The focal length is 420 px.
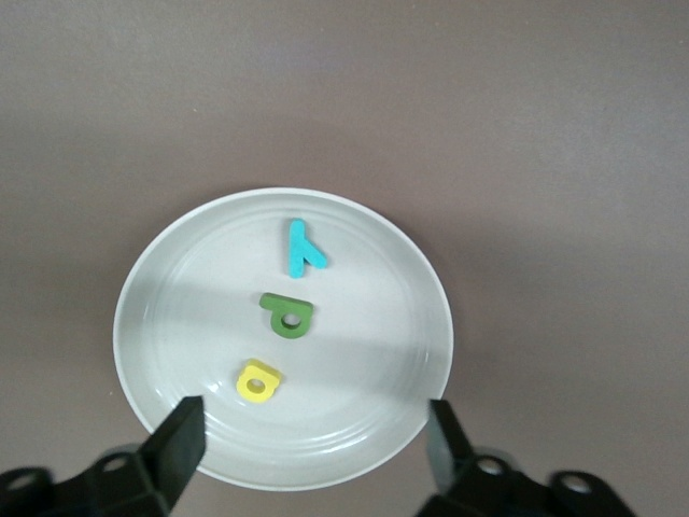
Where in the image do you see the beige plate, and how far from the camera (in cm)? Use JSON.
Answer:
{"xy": [173, 292], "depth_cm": 24.6}

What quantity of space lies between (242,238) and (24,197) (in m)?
0.127

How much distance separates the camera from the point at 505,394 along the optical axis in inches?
11.44

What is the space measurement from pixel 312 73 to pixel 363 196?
0.073 meters

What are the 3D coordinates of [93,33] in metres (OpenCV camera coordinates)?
(-0.133, -0.118, 0.215)

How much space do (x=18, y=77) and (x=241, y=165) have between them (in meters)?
0.123

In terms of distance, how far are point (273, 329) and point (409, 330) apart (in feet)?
0.277

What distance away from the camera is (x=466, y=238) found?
25.7 cm

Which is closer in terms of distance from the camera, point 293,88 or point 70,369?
point 293,88

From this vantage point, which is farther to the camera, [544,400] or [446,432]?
[544,400]

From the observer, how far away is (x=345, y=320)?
0.263 m

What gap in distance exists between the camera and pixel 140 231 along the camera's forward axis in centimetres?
24.5

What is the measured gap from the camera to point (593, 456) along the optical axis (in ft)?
1.017

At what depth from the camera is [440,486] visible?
12.7 cm

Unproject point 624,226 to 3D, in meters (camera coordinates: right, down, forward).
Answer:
(0.175, -0.021, 0.260)

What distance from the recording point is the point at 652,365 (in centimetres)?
29.0

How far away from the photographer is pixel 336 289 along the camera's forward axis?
0.840 feet

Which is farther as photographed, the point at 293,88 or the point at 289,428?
the point at 289,428
